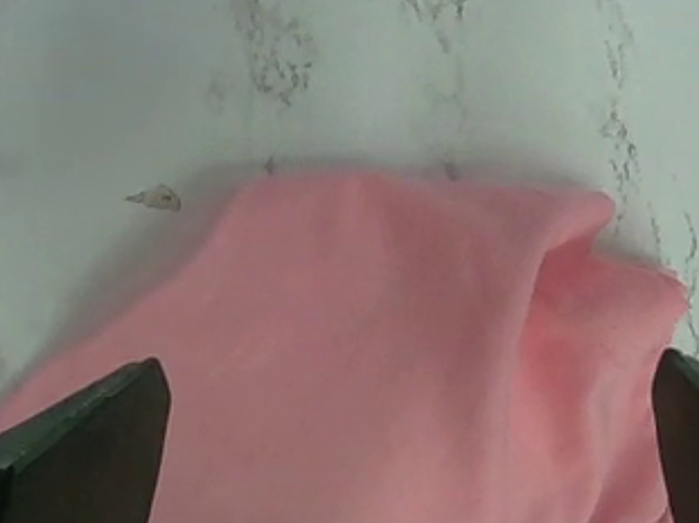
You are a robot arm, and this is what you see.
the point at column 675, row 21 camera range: 255 mm.
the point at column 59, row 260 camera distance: 194 mm.
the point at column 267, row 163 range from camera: 209 mm.
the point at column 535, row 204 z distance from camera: 224 mm.
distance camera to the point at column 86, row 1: 190 mm.
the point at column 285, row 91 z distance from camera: 209 mm.
